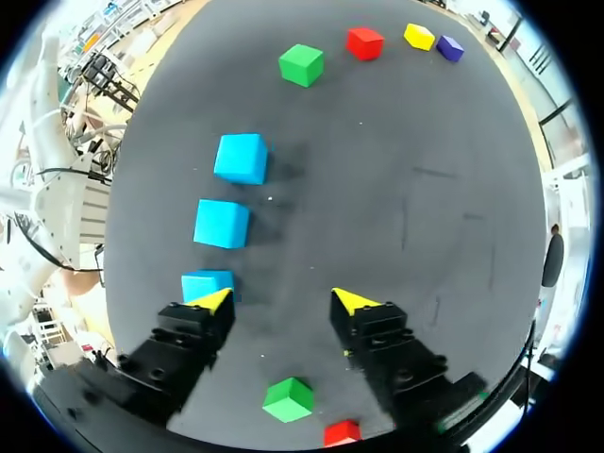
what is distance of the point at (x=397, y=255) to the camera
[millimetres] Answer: Approximately 138 millimetres
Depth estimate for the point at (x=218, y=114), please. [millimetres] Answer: Approximately 168 millimetres
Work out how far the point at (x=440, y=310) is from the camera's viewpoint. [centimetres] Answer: Approximately 12.7 centimetres
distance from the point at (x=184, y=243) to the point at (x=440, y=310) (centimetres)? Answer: Approximately 23.9 centimetres
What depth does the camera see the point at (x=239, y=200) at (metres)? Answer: Approximately 0.157 metres
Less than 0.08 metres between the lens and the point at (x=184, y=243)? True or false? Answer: False
